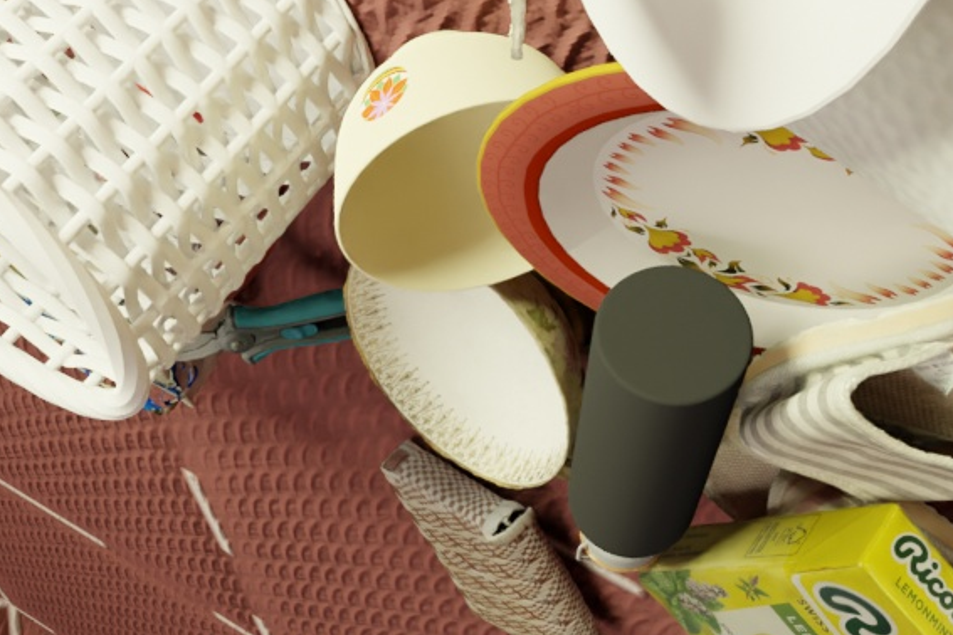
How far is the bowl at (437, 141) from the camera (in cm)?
63.4
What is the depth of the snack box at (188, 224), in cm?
86.4
